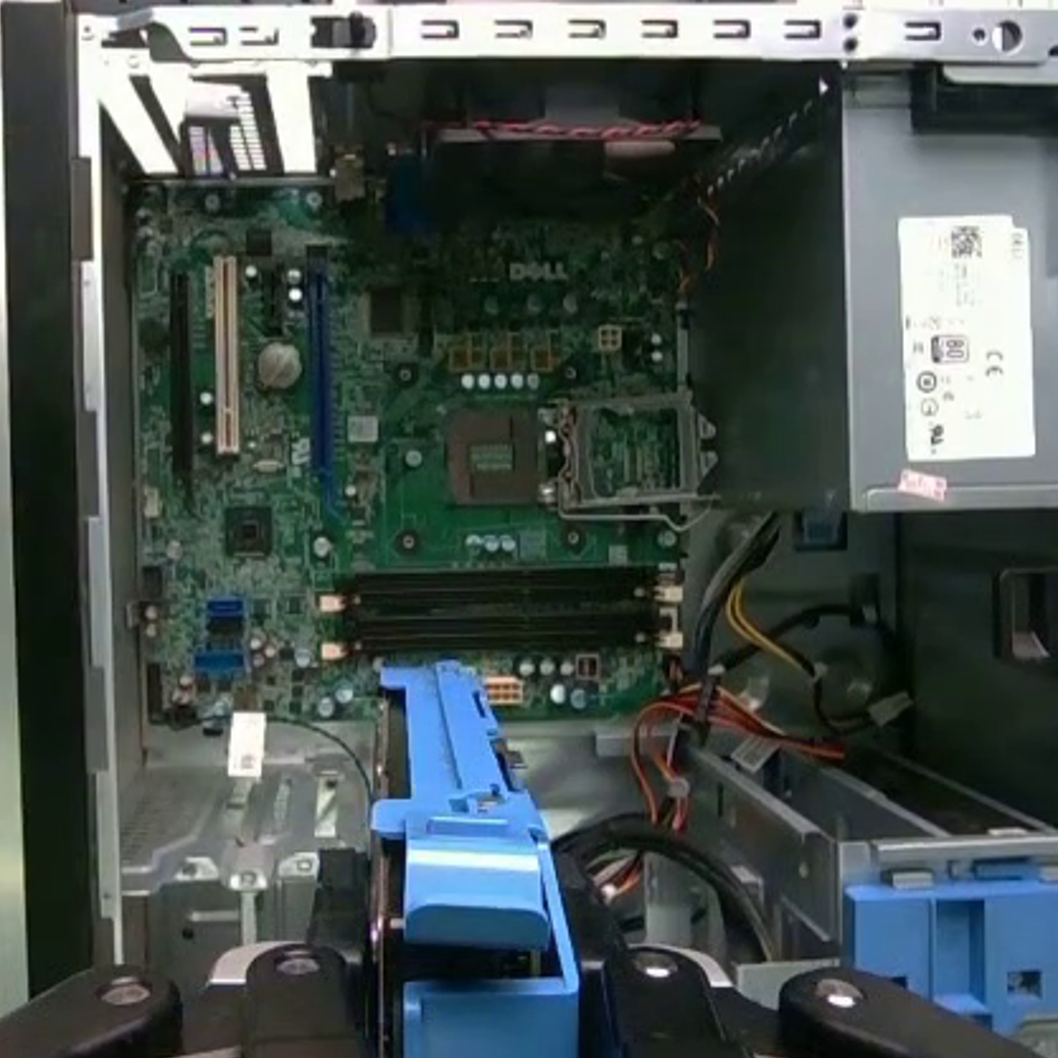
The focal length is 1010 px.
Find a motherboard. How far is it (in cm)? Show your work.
Location: (422, 437)
Edge pixels: (141, 454), (701, 447)
Size in the image = √((701 − 141)² + (454 − 447)²) = 560 px
Physical size ≈ 24.6 cm
Distance = focal length × physical size / size in the image = 1010 × 24.6 / 560 = 44.4 cm
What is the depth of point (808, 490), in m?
0.35
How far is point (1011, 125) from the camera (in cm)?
31.7
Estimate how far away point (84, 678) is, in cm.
29.4
